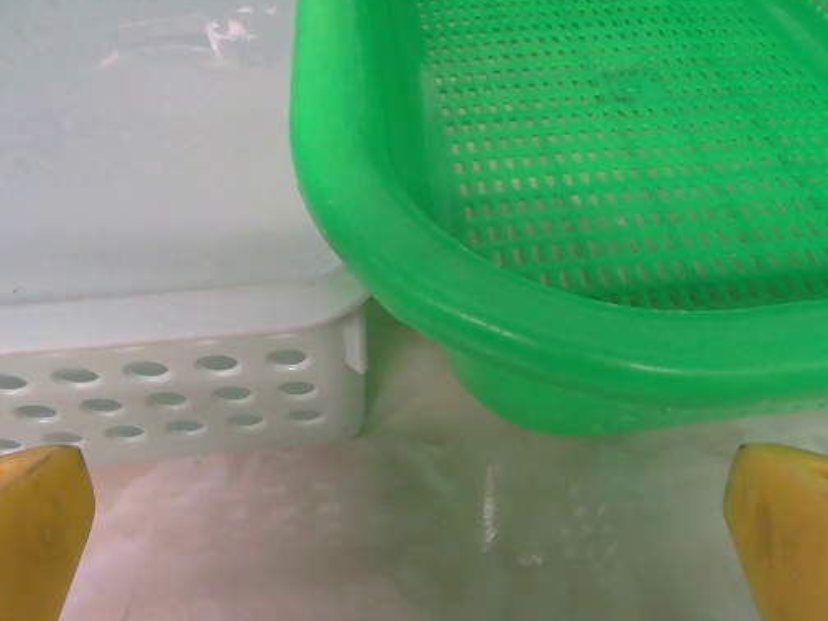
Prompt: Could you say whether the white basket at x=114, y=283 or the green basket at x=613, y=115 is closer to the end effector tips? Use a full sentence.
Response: If you compare the white basket at x=114, y=283 and the green basket at x=613, y=115, the one nearest the gripper jaws is the white basket.

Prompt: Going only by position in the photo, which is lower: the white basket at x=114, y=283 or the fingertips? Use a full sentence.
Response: The fingertips are lower in the photo.

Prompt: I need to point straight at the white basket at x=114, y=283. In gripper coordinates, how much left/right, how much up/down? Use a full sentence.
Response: In gripper coordinates, pointing the fingers straight at the white basket at x=114, y=283 calls for a shift of 9.8 cm left and 3.6 cm down.

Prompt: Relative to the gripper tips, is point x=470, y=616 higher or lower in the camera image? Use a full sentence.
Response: In the camera image, point x=470, y=616 appears lower than the gripper tips.

